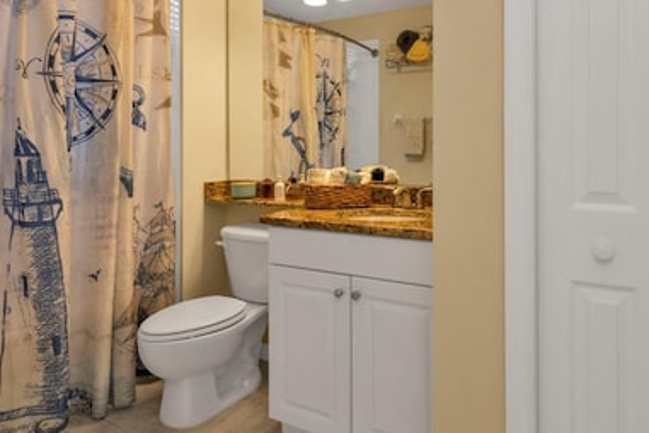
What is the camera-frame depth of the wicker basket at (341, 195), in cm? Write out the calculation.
Edges: (303, 197), (371, 197)
Real span across the view ≈ 29.4 cm
Span in pixels = 371 - 303 = 68 px
Focal length ≈ 490 px
Depth = focal length · real span / span in pixels = 490 · 29.4 / 68 = 211.9 cm
